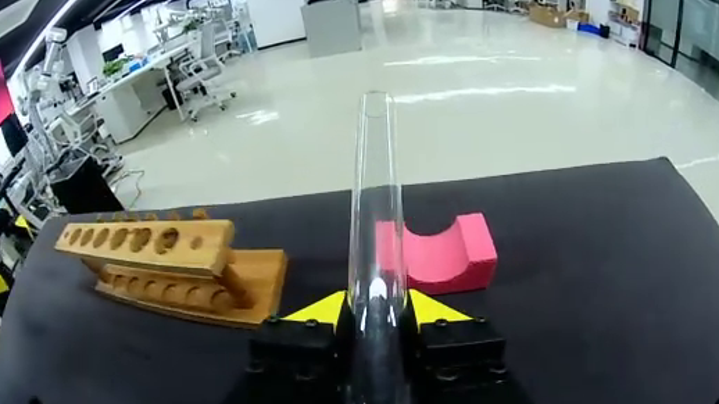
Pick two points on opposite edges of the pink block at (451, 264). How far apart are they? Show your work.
True size ≈ 4.5 cm
Opposite edges: (445, 230), (457, 292)
Apparent size = √((457 − 445)² + (292 − 230)²) = 63 px
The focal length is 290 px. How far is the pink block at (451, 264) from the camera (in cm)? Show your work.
Distance = focal length × true size / apparent size = 290 × 4.5 / 63 = 20.7 cm
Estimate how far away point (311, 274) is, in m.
0.22
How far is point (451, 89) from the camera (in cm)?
243.1
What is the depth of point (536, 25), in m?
4.32
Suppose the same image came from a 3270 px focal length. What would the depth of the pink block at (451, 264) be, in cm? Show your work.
Distance = focal length × true size / apparent size = 3270 × 4.5 / 63 = 233.6 cm
